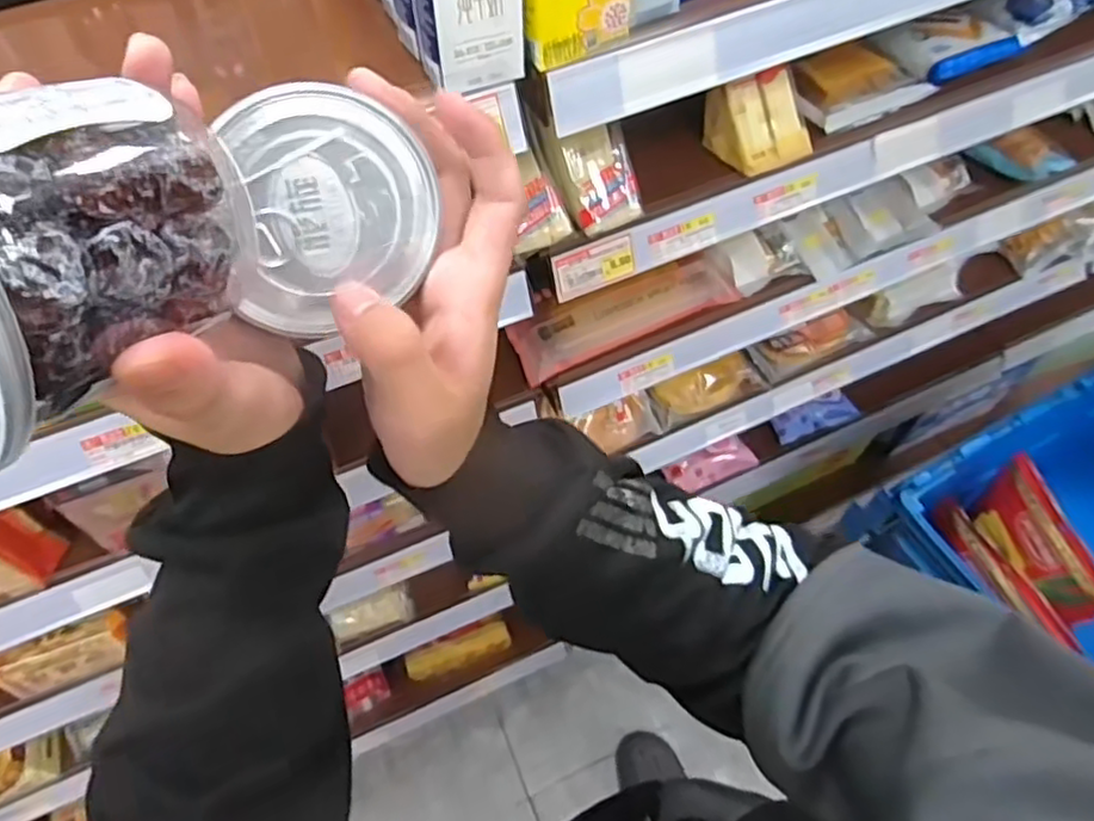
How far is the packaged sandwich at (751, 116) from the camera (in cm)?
61.4
